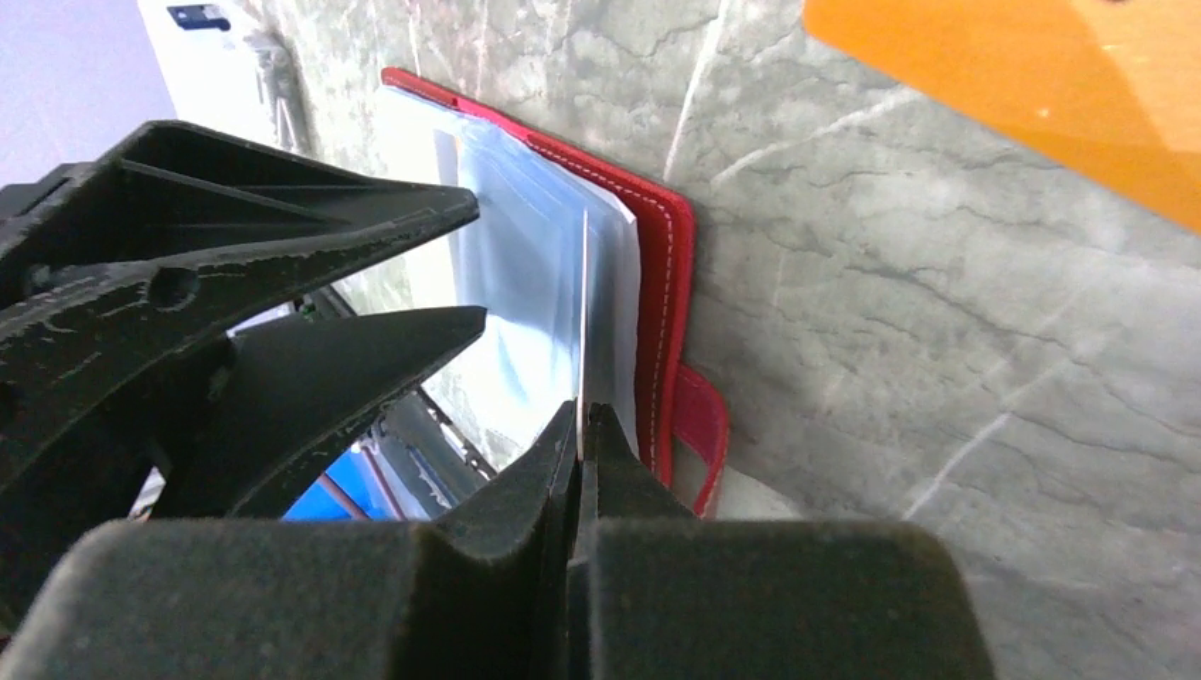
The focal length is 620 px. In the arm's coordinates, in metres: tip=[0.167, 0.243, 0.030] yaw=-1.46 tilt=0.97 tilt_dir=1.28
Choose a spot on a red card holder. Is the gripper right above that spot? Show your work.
Red card holder: pixel (677, 400)
Where the gripper would land: (631, 394)
Gap right in the picture ≈ 0.011 m
Gap up in the picture ≈ 0.003 m
Picture right, in the arm's axes = (cos(yaw), sin(yaw)) = (cos(-1.46), sin(-1.46)) = (0.111, -0.994)
Picture up, in the arm's axes = (-sin(yaw), cos(yaw)) = (0.994, 0.111)
Move = gap right × picture right + gap up × picture up = 0.011 × (0.111, -0.994) + 0.003 × (0.994, 0.111) = (0.004, -0.011) m
New position = tip + move = (0.167, 0.243) + (0.004, -0.011) = (0.171, 0.232) m
Distance to move = √(0.004² + (-0.011)²) = 0.012 m
Lined up (within 0.02 m)? 0.012 < 0.02, so yes
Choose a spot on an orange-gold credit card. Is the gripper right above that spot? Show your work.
Orange-gold credit card: pixel (1069, 71)
Where the gripper would land: (631, 394)
Gap right in the picture ≈ 0.070 m
Gap up in the picture ≈ 0.083 m
Picture right, in the arm's axes = (cos(yaw), sin(yaw)) = (cos(-1.46), sin(-1.46)) = (0.111, -0.994)
Picture up, in the arm's axes = (-sin(yaw), cos(yaw)) = (0.994, 0.111)
Move = gap right × picture right + gap up × picture up = 0.070 × (0.111, -0.994) + 0.083 × (0.994, 0.111) = (0.090, -0.060) m
New position = tip + move = (0.167, 0.243) + (0.090, -0.060) = (0.257, 0.183) m
Distance to move = √(0.090² + (-0.060)²) = 0.108 m
Lined up (within 0.02 m)? 0.108 ≥ 0.02, so no
